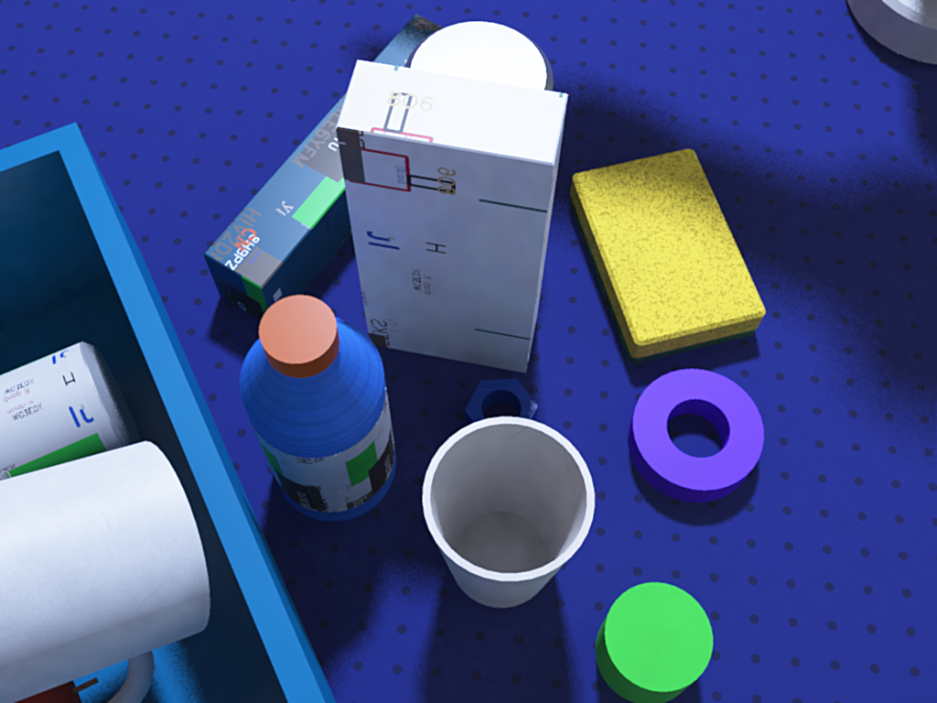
Camera-to-cylinder seen at (653,643) range? Reply in plain English.
=> Close to 47.7 cm.
Camera-to-pixel (309,332) range? Reply in plain English.
=> Close to 41.9 cm.
Camera-to-pixel (221,696) range? Reply in plain English.
=> Close to 49.8 cm.
